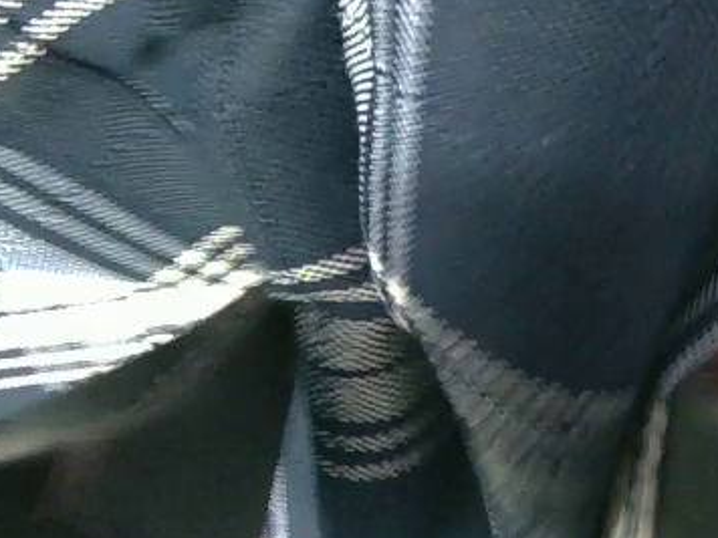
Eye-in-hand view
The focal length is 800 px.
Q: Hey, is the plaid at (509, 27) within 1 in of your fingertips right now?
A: No
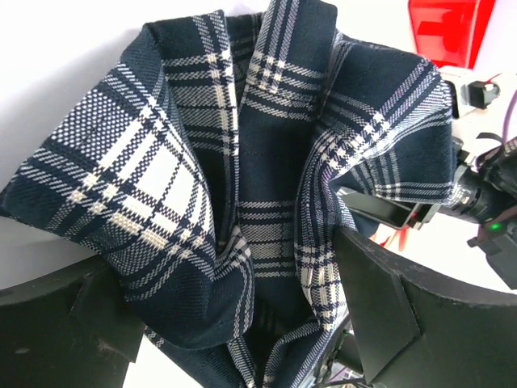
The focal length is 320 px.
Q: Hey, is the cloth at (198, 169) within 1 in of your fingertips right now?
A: No
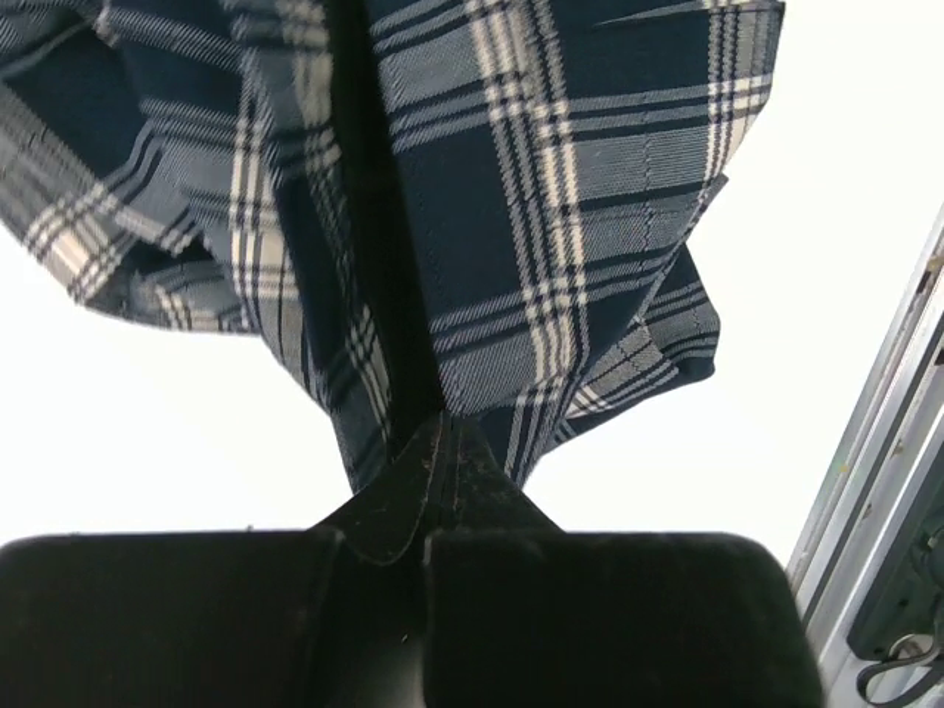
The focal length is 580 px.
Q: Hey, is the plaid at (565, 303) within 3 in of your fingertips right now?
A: Yes
